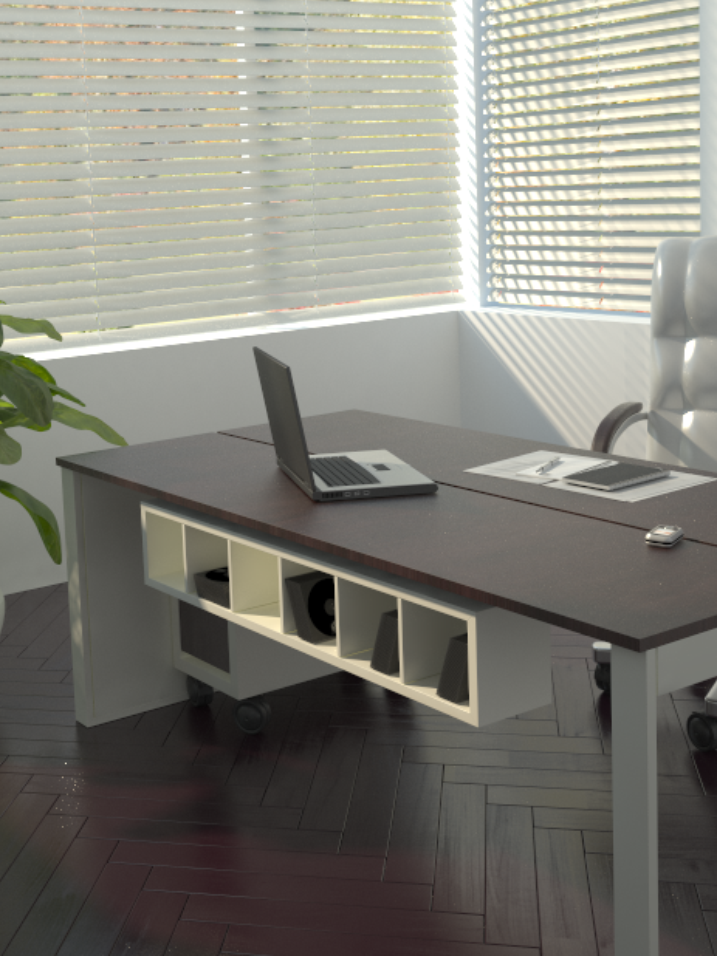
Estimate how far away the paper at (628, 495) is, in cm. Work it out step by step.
Edges: (558, 489), (716, 478)
Actual span ≈ 33.5 cm
Span in the image = √((716 - 558)² + (489 - 478)²) = 158 px
Focal length ≈ 1370 px
Distance = focal length · actual span / span in the image = 1370 · 33.5 / 158 = 290.5 cm
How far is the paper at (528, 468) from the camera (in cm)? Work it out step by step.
Edges: (466, 470), (607, 457)
Actual span ≈ 32.2 cm
Span in the image = √((607 - 466)² + (470 - 457)²) = 142 px
Distance = focal length · actual span / span in the image = 1370 · 32.2 / 142 = 310.7 cm
